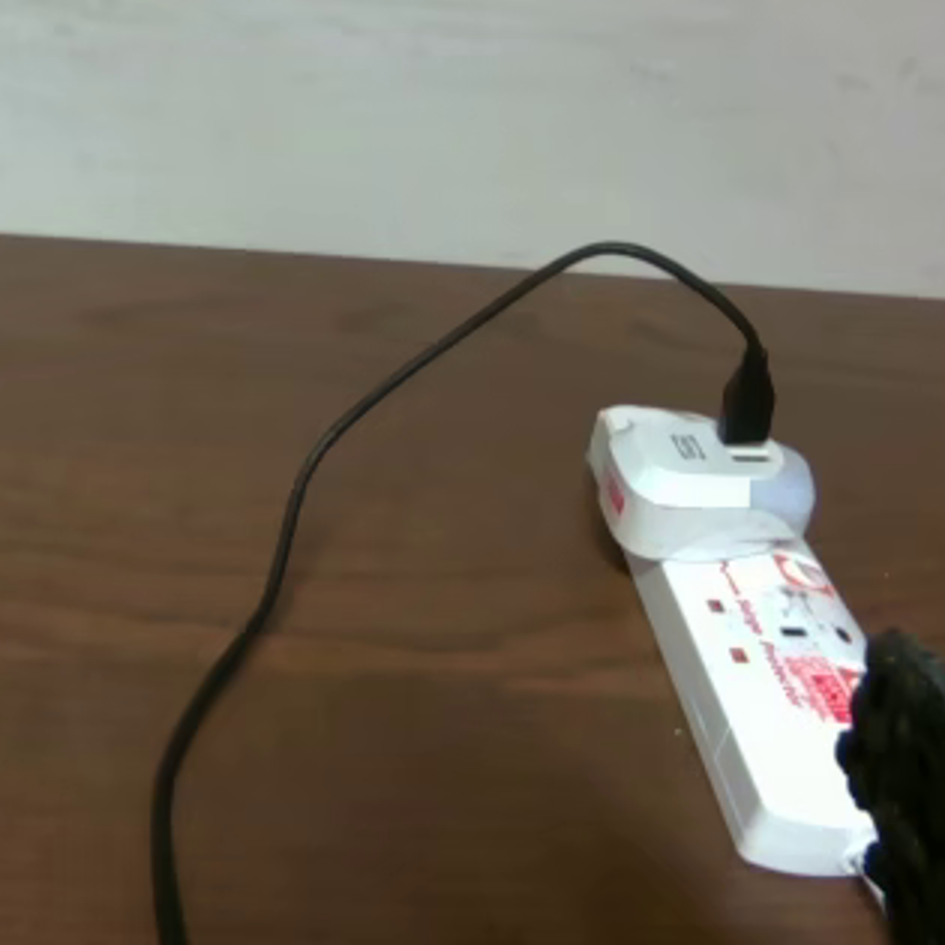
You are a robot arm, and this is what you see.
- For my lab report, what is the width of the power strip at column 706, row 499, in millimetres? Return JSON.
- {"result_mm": 65}
